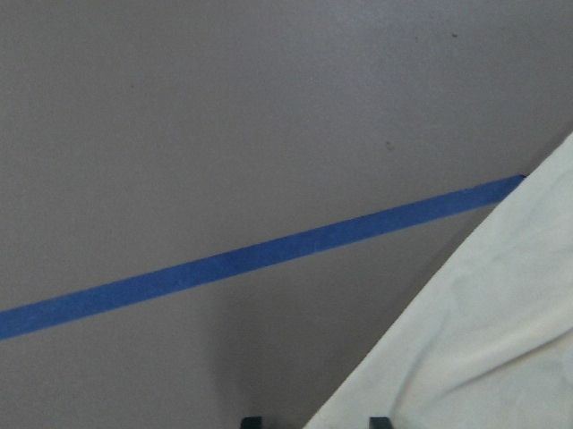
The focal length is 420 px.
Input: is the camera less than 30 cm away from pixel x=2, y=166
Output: Yes.
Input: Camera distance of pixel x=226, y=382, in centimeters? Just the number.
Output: 16
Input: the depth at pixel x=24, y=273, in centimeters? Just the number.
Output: 16
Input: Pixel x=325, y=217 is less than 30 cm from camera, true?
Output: Yes.
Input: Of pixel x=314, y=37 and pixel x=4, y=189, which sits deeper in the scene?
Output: pixel x=314, y=37
